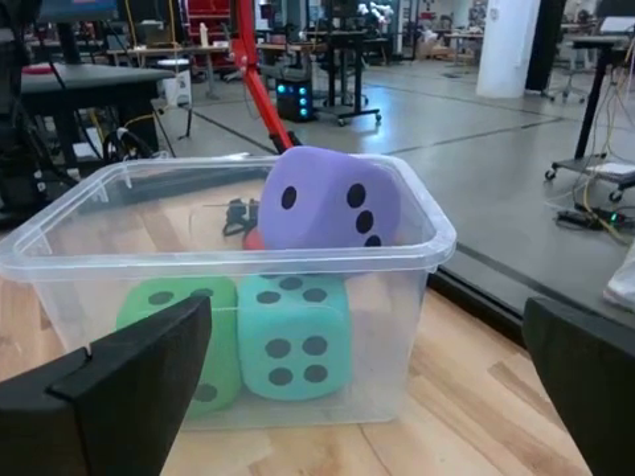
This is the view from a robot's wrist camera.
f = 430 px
Q1. Is pixel (443,158) in excess of 20 feet from the lens?
A1. Nope.

Q2. Q: distance between pixel (611,356) and pixel (488,101)? Give it in feet. A rough figure will do.
A2. It comes to 21 feet.

Q3. What's the depth of pixel (488,101) in this frame? Give it in feet. A rough figure will do.
A3. Approximately 19 feet.

Q4. How far away does pixel (475,148) sit from the point where this was shot? Give it in feet. A rough figure will do.
A4. It's about 13 feet away.

